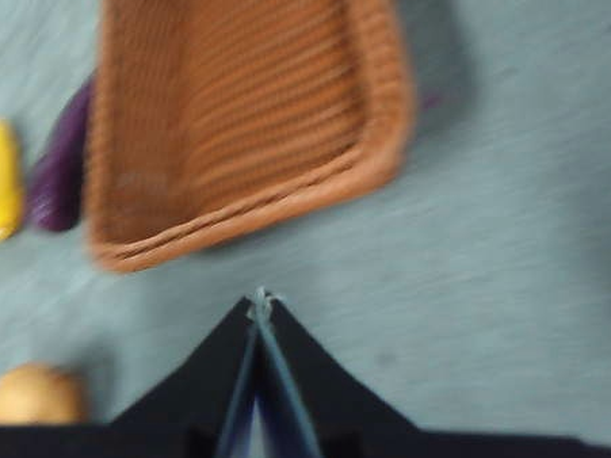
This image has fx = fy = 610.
(1) Determine if the end effector, advanced 0.6 m along its pointing direction, would still be short of the brown wicker basket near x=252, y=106. Reply YES or NO.
Solution: NO
(2) How far does the hand need to go straight ahead to be even with the dark purple eggplant, in m? Reply in plain English.
Solution: That'd be 0.296 m.
(3) Compared with the jaws, is the dark purple eggplant on the left or the right? Reply in plain English.
Solution: Should be left.
